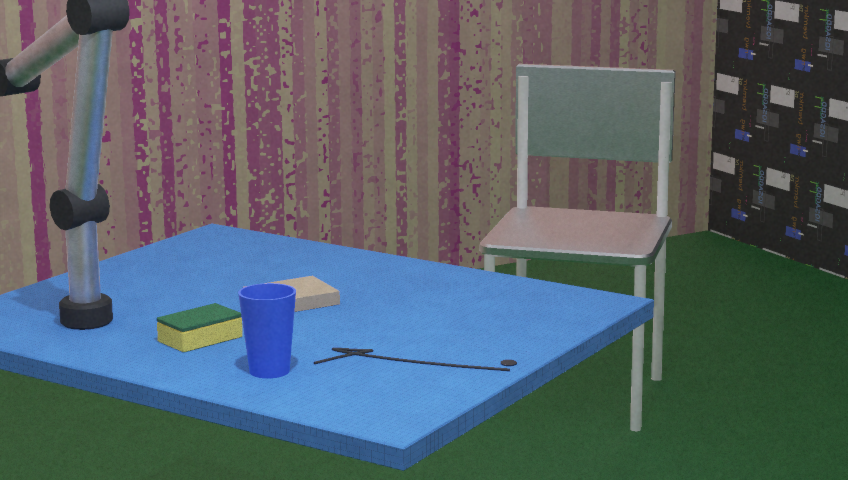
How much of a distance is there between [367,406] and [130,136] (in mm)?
2996

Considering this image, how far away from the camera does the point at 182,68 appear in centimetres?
491.9

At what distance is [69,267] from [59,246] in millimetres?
2589

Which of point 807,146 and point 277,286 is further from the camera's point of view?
point 807,146

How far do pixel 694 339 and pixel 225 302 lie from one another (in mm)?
2666

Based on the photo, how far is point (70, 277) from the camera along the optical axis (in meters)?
2.334

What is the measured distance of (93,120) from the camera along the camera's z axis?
88.52 inches

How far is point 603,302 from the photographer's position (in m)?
2.445

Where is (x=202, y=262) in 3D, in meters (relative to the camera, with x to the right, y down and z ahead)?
(-0.353, 0.036, 2.660)

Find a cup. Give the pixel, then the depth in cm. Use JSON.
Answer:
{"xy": [268, 327], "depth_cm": 211.5}

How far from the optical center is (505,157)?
555.8 centimetres

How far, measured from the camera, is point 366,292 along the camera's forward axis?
249.9 centimetres

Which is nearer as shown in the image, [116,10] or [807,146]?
[116,10]

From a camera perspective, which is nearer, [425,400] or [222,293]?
[425,400]

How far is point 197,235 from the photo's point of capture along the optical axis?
281.9cm

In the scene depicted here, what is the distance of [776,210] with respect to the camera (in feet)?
18.783

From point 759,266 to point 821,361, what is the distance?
954 mm

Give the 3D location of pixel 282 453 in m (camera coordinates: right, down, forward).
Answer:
(-0.345, 0.520, 4.068)
